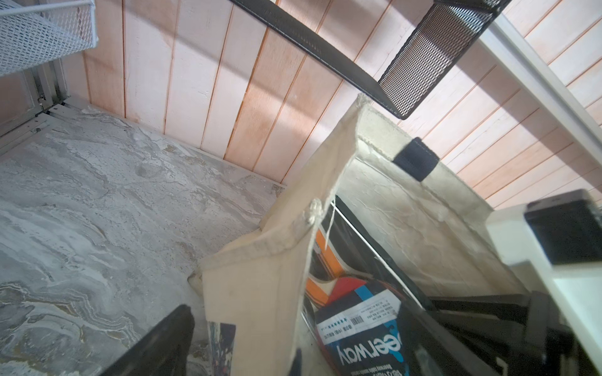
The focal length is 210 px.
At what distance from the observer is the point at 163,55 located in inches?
12.91

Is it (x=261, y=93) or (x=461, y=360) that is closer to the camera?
(x=461, y=360)

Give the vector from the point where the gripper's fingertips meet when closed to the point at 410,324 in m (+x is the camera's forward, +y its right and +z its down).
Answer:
(-0.010, 0.046, 0.000)

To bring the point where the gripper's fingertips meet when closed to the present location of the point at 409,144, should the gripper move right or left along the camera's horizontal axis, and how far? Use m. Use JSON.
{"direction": "right", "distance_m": 0.082}

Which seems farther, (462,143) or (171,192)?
(462,143)

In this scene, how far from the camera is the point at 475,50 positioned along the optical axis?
0.319 m

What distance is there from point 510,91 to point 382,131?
382mm

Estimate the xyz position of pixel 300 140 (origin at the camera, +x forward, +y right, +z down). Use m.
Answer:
(0.419, 0.009, -0.094)

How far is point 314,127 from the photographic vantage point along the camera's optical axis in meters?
0.403

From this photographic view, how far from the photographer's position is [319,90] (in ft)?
1.189

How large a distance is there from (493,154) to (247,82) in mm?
502

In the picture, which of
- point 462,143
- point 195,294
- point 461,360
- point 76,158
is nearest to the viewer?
point 461,360

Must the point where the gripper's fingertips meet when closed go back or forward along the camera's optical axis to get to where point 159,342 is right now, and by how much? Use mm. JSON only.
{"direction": "back", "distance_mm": 22}

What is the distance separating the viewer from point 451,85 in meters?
0.353

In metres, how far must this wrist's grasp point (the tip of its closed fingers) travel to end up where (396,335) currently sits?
0.102

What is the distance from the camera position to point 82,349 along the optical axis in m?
0.193

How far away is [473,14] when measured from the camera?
192mm

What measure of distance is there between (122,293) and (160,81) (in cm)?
30.2

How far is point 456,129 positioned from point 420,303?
359mm

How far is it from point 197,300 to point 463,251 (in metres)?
0.288

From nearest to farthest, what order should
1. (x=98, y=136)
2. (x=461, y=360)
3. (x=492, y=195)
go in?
1. (x=461, y=360)
2. (x=98, y=136)
3. (x=492, y=195)

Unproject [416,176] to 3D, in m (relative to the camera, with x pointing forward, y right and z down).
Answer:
(0.166, 0.094, -0.011)

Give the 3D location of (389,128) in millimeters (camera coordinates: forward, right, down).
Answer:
(149, 66, -41)

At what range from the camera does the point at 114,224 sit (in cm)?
26.7

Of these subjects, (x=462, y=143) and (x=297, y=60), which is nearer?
(x=297, y=60)

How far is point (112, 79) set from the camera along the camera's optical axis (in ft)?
1.141

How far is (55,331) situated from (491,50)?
0.576 metres
